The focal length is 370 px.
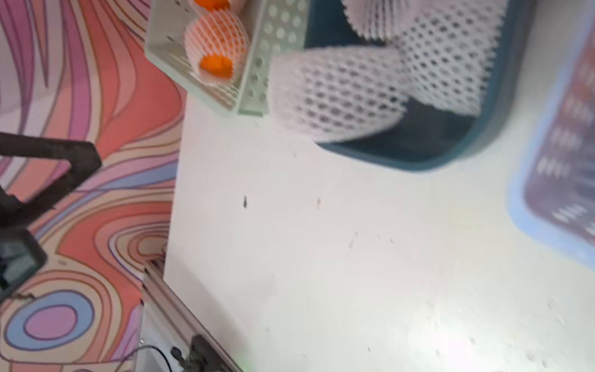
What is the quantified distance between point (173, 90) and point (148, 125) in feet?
0.232

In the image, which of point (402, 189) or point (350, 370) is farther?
point (350, 370)

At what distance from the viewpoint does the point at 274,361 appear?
0.442 m

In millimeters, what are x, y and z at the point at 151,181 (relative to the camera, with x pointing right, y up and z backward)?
(-260, 7, -691)

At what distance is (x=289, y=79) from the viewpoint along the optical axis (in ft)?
0.895

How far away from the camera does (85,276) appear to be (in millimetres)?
663

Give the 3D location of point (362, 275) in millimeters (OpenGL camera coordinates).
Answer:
(62, -78, -347)

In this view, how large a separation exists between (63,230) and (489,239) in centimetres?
62.7

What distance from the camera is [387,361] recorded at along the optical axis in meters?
0.325

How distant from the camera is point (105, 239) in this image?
2.192 feet

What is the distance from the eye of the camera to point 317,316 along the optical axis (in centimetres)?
39.1

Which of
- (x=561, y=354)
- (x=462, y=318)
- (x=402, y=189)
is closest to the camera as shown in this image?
(x=561, y=354)

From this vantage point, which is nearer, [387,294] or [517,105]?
[517,105]

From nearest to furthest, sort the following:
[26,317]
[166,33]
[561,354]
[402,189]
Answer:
[561,354]
[402,189]
[166,33]
[26,317]

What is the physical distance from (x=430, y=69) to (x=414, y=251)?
13.7cm

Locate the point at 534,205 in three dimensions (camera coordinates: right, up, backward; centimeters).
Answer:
(11.8, -0.9, -17.7)

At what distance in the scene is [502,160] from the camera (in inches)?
10.10

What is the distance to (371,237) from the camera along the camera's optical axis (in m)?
0.342

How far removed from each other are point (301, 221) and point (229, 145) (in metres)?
0.173

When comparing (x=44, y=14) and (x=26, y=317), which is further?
(x=26, y=317)

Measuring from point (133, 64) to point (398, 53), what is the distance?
19.36 inches

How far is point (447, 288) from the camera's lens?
0.935 ft

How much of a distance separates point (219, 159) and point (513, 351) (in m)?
0.415
